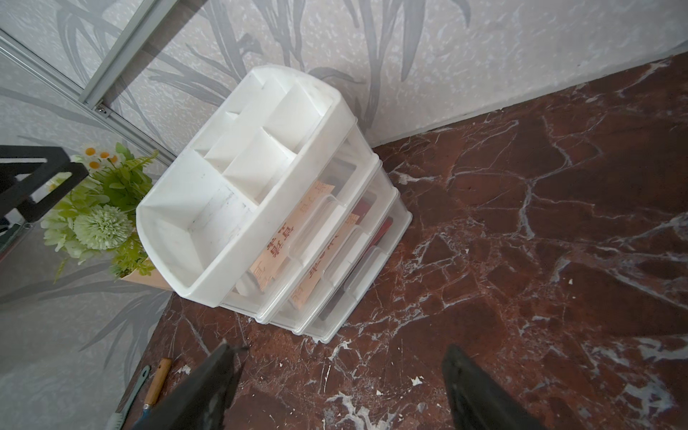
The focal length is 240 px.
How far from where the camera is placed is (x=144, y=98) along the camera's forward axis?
23.76 inches

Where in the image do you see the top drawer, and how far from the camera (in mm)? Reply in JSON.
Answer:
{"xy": [317, 222], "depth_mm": 283}

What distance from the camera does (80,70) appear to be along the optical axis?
1.838 ft

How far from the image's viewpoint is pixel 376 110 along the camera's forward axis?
503mm

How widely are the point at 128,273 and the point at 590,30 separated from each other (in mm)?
837

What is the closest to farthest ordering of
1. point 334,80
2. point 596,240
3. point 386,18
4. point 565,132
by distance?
1. point 596,240
2. point 565,132
3. point 386,18
4. point 334,80

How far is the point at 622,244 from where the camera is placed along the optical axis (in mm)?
250

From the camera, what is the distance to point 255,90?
32.3 cm

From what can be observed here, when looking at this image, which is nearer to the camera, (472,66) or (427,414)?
(427,414)

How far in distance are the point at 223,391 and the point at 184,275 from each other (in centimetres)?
19.7

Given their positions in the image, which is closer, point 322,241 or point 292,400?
point 322,241

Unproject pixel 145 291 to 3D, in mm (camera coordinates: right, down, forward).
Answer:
(-552, 202, 699)

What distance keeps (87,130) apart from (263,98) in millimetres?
659

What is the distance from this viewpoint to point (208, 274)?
0.710ft

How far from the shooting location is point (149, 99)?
601mm

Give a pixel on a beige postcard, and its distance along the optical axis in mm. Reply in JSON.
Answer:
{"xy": [282, 246], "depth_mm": 265}

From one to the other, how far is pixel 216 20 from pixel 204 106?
0.211 metres

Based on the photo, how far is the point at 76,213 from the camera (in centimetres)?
36.0

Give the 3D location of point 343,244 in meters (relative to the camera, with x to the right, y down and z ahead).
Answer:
(0.010, 0.035, 0.320)
